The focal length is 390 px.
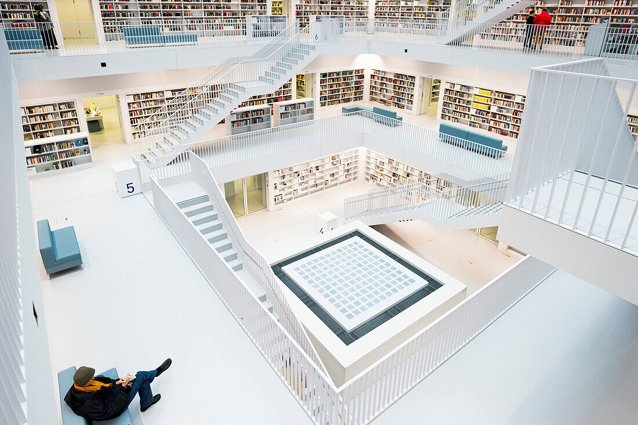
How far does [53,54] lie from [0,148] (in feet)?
28.8

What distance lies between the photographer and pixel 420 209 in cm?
1107

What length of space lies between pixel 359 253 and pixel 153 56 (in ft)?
27.0

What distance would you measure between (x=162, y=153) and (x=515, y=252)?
11.5m

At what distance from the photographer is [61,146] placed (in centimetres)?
1144

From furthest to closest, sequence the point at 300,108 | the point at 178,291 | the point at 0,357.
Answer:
1. the point at 300,108
2. the point at 178,291
3. the point at 0,357

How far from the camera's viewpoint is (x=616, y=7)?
39.5ft

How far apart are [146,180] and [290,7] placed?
34.2 feet

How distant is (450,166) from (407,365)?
8.17m

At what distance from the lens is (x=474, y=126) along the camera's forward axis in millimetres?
15547

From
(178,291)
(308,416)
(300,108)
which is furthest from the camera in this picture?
(300,108)

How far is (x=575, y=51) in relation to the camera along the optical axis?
11.1 metres

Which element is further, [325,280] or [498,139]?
[498,139]

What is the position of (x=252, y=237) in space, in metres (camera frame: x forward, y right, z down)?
(13.71, -2.32, 0.86)

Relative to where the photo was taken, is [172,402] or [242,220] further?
[242,220]

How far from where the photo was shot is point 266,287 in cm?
715

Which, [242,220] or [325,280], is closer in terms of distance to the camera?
[325,280]

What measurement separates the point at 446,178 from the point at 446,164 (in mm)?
465

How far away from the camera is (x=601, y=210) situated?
3982mm

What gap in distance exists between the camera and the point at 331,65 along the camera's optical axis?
682 inches

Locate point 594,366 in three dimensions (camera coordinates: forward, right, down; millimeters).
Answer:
(5664, 3981, 2223)

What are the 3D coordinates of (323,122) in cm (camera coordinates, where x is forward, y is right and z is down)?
(1416, 16, -323)

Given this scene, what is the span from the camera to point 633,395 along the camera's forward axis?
527 centimetres
